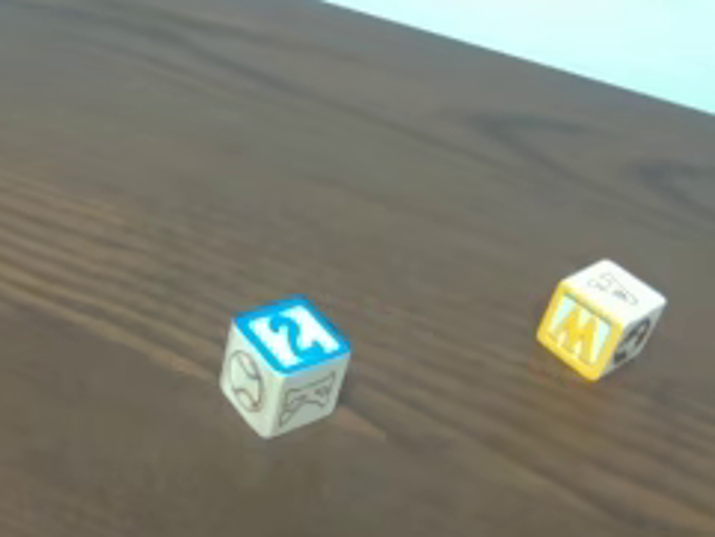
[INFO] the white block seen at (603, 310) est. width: 4 centimeters
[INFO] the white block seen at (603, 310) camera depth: 35 centimeters
